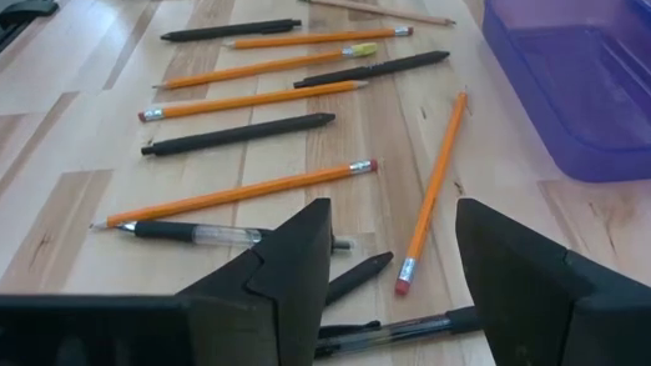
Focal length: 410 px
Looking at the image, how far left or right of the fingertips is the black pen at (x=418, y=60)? right by 4.3 centimetres
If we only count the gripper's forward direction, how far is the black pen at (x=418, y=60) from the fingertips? approximately 27.0 centimetres
